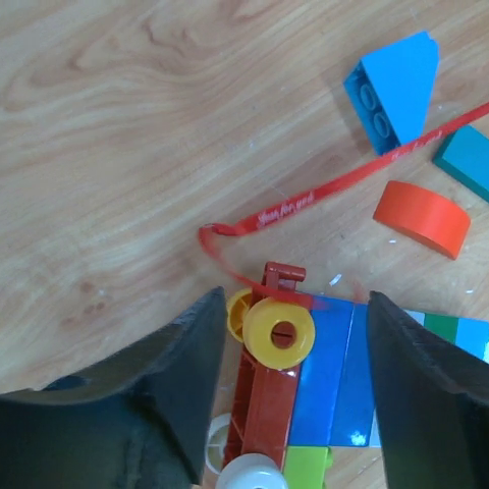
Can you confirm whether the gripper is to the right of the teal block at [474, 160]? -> no
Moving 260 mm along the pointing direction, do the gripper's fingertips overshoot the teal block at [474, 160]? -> yes
